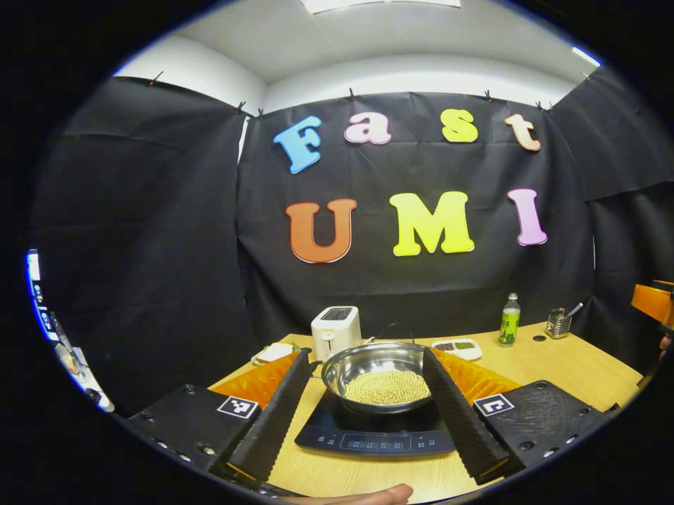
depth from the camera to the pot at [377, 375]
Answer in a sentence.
That's 429 mm.
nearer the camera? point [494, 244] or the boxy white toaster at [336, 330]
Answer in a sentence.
The boxy white toaster at [336, 330] is closer to the camera.
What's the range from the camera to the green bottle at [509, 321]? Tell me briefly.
Approximately 502 mm.
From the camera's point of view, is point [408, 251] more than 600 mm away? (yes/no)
yes
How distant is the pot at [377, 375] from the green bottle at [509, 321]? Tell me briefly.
Straight line: 446 mm.
